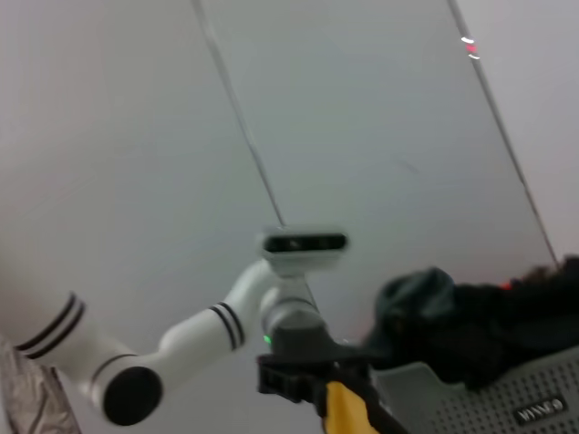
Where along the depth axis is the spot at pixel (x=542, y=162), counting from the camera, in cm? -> 84.7cm
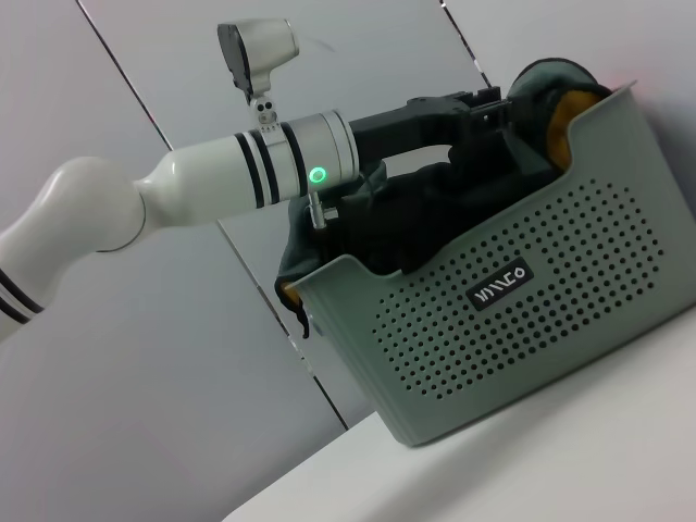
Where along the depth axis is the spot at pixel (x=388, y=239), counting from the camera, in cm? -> 55.8cm
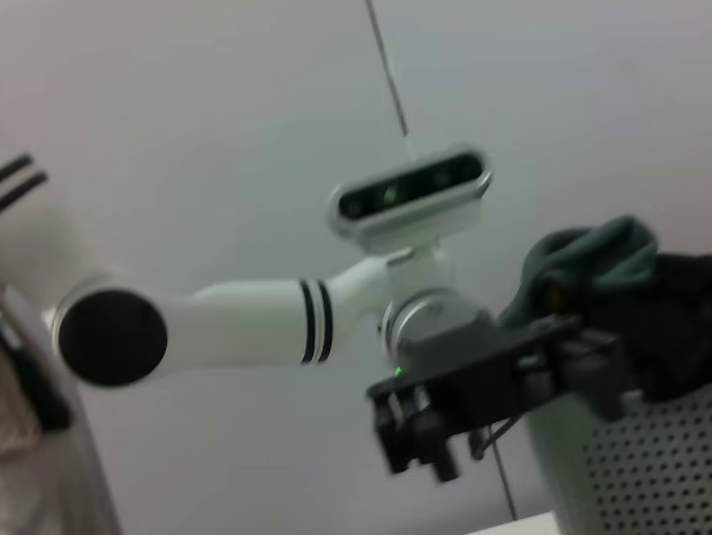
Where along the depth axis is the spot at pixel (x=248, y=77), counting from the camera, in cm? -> 82.7cm
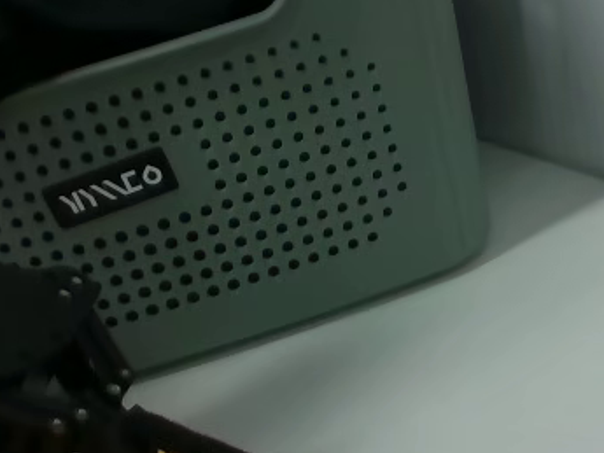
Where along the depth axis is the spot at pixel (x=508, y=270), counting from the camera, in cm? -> 53.1cm
